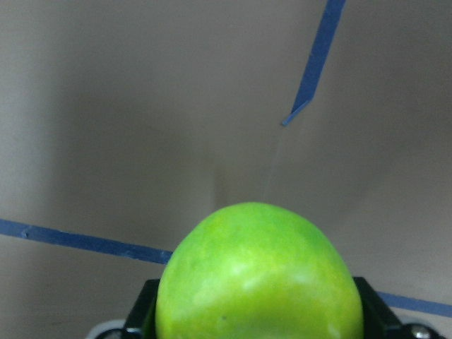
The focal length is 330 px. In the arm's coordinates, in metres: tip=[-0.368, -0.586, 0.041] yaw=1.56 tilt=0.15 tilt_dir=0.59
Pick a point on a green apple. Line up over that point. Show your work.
Green apple: at (256, 273)
Going straight down, the gripper lands at: (240, 241)
Gap right in the picture ~ -0.003 m
Gap up in the picture ~ 0.027 m (as if seen from straight overhead; perspective puts the point's pixel below the landing spot)
Picture right, in the arm's axes = (cos(yaw), sin(yaw)) = (cos(1.56), sin(1.56)) = (0.011, 1.000)
Picture up, in the arm's axes = (-sin(yaw), cos(yaw)) = (-1.000, 0.011)
Move = gap right * picture right + gap up * picture up = -0.003 * (0.011, 1.000) + 0.027 * (-1.000, 0.011) = (-0.027, -0.003) m
Target = tip + move = (-0.368, -0.586) + (-0.027, -0.003) = (-0.395, -0.589) m
Distance to move = sqrt((-0.027)**2 + (-0.003)**2) = 0.027 m
Lined up before moving (within 0.02 m)? 0.027 >= 0.02, so no
